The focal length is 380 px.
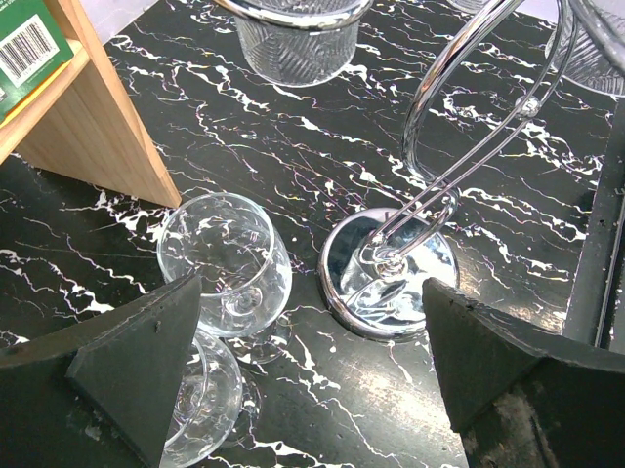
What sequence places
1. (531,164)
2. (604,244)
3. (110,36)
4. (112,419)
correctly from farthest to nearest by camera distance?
(110,36)
(531,164)
(604,244)
(112,419)

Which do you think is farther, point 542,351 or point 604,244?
point 604,244

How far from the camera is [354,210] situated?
17.44 inches

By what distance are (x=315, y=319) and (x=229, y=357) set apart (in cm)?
16.6

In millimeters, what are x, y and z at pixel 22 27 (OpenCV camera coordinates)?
(-157, -113, 204)

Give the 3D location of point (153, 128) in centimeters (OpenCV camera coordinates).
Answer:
(-20.9, -14.3, 49.4)

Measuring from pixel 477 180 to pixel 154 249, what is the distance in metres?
0.39

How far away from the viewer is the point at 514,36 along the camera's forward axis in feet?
1.93

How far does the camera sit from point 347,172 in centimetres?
46.7

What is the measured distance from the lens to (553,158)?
48.2 cm

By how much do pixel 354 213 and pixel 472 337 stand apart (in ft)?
1.08

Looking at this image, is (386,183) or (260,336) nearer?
(260,336)

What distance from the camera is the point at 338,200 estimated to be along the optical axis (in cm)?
44.8

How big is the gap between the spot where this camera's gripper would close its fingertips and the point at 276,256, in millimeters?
68

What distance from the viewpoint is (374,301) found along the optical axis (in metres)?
0.38

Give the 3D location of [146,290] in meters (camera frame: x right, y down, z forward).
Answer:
(-0.174, 0.055, 0.394)

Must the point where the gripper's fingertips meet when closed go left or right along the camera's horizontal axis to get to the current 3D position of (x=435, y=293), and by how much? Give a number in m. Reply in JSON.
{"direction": "right", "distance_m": 0.045}

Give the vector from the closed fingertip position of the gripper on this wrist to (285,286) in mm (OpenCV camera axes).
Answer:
(-16, 12, 98)

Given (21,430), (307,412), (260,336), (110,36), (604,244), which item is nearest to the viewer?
(21,430)

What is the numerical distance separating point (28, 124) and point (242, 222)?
143mm

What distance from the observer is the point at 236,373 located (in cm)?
22.9

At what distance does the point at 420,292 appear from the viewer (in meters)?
0.38

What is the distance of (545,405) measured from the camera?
0.231ft

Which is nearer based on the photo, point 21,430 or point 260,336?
point 21,430

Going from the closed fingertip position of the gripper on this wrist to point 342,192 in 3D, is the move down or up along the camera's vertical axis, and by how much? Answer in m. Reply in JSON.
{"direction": "up", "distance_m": 0.073}

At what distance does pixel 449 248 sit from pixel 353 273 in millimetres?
107

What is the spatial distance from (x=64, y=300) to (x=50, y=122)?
0.580ft
